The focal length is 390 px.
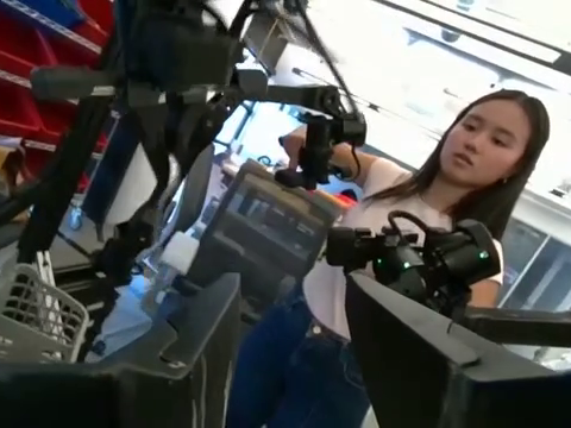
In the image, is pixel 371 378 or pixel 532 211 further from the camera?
pixel 532 211

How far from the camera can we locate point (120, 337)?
67.65 inches

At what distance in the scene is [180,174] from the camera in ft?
1.114

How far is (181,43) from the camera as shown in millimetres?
239

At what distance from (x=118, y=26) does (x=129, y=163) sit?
2.579 m

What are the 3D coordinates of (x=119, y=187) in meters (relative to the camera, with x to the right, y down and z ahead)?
(-1.192, -0.191, 2.664)

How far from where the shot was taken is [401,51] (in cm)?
340.4

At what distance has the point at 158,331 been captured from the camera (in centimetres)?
6.7

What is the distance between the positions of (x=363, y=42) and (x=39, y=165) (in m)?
2.768

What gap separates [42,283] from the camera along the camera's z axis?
40.9 cm

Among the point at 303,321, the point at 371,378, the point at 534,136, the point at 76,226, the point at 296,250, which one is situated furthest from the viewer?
the point at 76,226

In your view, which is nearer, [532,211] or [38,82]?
[38,82]

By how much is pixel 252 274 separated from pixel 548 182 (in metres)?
3.005

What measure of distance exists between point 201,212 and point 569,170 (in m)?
3.182

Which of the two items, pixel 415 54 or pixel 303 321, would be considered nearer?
pixel 303 321

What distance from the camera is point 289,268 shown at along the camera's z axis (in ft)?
5.025

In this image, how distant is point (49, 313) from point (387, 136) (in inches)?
136.06

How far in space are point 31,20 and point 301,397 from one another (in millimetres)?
2042

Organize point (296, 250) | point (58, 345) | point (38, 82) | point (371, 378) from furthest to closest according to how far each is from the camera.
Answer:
point (296, 250)
point (58, 345)
point (38, 82)
point (371, 378)

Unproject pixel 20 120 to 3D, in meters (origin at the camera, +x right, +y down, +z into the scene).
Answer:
(-1.366, -0.482, 1.864)

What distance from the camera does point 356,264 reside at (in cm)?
54.7

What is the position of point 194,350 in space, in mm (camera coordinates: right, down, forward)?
(-15, 22, 60)

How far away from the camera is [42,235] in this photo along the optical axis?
50.8cm
